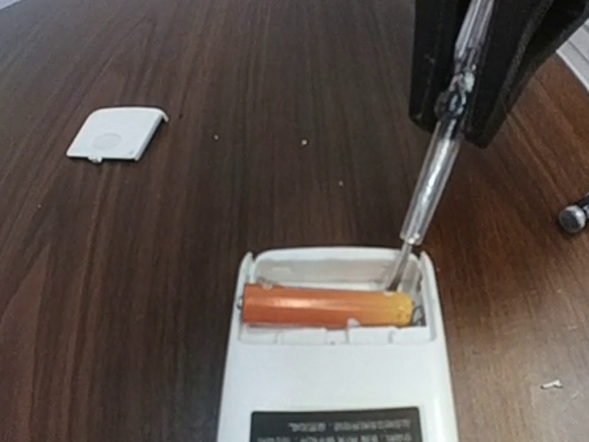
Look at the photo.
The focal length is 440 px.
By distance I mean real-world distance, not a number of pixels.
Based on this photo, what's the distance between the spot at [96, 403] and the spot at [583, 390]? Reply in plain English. Just about 6.0 inches.
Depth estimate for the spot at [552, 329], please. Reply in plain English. Around 4.7 inches.
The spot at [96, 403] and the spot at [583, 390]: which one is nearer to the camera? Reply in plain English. The spot at [583, 390] is the nearer one.
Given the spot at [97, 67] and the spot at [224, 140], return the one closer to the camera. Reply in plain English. The spot at [224, 140], it seems.
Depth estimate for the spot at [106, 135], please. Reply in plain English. The spot at [106, 135] sits about 8.3 inches away.
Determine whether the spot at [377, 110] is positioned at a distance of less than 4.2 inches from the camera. no
